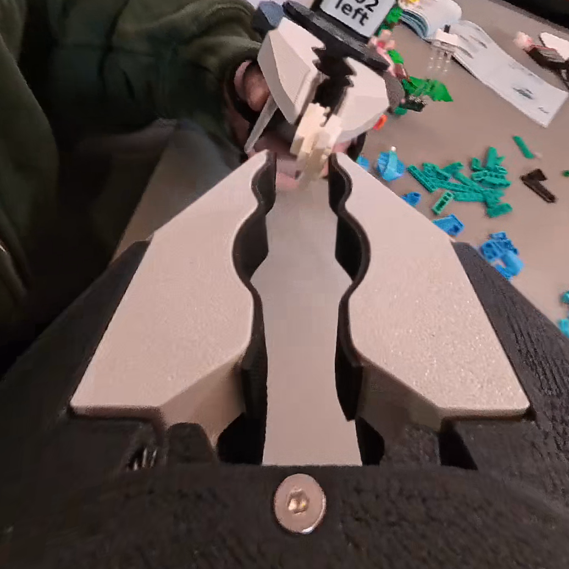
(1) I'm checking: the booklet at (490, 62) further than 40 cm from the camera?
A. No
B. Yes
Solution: B. Yes
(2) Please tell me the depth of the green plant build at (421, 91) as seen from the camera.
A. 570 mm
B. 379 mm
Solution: B. 379 mm
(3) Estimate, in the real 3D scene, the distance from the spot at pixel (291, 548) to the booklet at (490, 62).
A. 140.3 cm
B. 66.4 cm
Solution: B. 66.4 cm
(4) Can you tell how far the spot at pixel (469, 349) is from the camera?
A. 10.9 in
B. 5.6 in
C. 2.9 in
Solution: C. 2.9 in
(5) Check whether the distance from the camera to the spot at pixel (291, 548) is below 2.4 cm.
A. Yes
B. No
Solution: B. No
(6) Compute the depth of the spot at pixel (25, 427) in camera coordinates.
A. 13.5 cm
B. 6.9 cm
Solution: B. 6.9 cm
